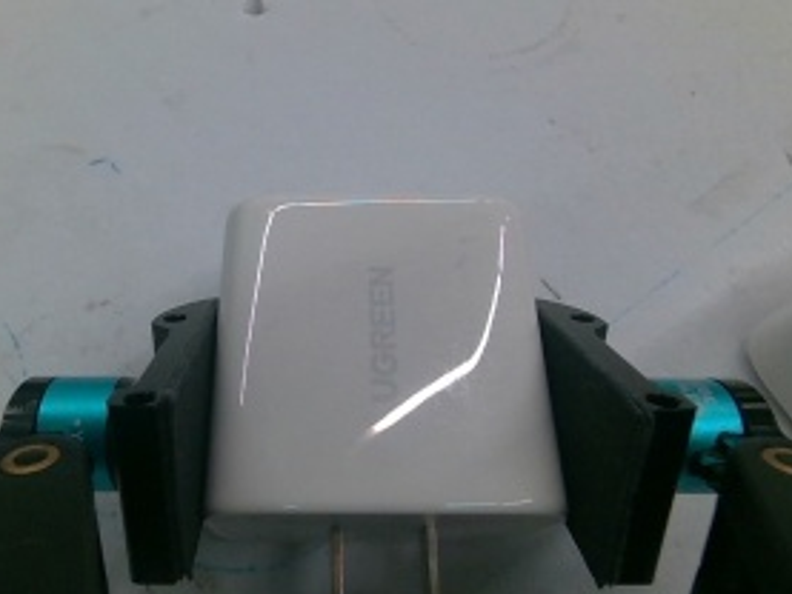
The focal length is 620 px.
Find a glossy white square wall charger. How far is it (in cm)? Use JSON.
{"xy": [381, 421], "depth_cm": 8.0}
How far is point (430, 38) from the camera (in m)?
0.15
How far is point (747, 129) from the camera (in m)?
0.14
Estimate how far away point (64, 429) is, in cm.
7.6
